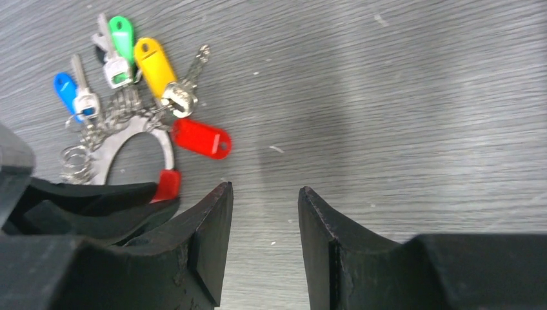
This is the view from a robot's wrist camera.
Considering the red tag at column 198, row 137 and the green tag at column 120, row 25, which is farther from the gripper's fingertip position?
the green tag
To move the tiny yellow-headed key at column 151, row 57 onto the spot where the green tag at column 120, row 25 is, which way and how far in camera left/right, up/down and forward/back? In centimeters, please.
left: 2.6 cm; up: 2.6 cm; forward: 0.6 cm
